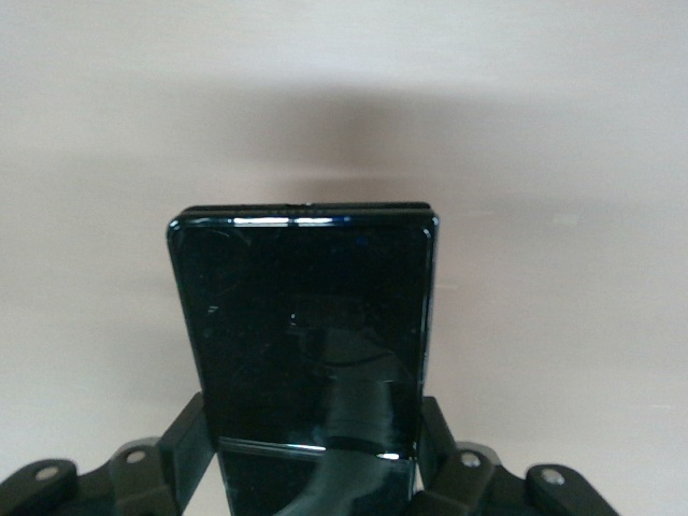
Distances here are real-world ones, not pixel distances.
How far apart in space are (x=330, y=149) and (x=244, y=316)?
0.351 feet

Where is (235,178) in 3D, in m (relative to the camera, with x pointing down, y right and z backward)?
(-0.041, -0.056, -0.209)

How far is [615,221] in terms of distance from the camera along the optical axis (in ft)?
0.685

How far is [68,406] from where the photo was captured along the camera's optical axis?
0.277 m

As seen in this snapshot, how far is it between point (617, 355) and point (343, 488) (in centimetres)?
18.5

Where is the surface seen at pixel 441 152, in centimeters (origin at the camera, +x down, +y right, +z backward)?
(-5.1, 4.5, -19.9)

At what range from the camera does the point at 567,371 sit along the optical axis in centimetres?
24.7

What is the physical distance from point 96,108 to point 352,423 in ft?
0.610

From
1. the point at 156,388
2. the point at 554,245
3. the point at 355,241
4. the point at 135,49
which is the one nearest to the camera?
the point at 355,241

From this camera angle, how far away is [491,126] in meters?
0.193

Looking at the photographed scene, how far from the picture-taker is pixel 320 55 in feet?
0.603

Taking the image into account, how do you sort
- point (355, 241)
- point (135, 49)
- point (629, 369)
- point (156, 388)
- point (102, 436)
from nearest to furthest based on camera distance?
point (355, 241), point (135, 49), point (629, 369), point (156, 388), point (102, 436)

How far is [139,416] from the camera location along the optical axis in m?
0.278

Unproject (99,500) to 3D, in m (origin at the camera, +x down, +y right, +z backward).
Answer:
(0.060, -0.061, -0.102)

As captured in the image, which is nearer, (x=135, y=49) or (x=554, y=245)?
(x=135, y=49)

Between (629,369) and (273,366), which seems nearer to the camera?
(273,366)

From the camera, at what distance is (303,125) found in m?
0.197

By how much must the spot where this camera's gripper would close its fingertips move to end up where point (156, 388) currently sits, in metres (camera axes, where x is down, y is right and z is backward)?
(0.024, -0.112, -0.103)

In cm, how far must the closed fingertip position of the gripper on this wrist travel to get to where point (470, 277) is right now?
11.1

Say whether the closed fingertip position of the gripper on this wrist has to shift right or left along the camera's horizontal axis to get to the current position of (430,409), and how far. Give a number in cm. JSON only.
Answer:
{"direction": "right", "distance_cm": 3.9}

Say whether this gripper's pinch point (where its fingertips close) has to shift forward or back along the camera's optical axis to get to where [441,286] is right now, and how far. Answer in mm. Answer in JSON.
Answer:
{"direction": "forward", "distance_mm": 64}

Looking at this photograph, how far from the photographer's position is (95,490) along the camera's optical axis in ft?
0.343

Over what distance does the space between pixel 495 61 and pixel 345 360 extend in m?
0.146

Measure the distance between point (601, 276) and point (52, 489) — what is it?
0.801ft

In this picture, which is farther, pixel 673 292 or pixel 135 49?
pixel 673 292

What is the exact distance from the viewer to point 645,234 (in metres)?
0.211

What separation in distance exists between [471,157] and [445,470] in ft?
0.470
